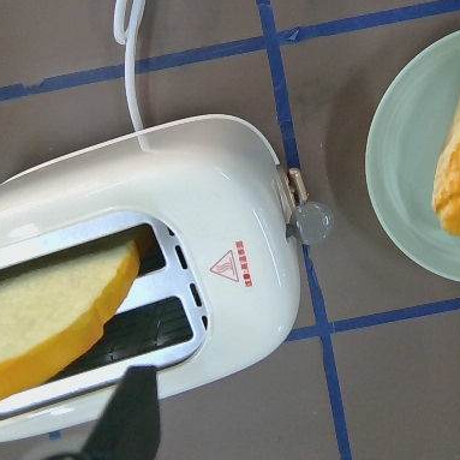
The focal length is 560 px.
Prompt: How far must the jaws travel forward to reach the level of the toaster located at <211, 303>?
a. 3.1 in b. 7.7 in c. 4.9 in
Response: c. 4.9 in

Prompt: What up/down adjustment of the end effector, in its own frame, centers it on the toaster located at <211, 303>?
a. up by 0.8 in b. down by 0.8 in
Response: b. down by 0.8 in

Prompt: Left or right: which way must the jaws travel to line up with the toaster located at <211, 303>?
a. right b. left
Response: b. left

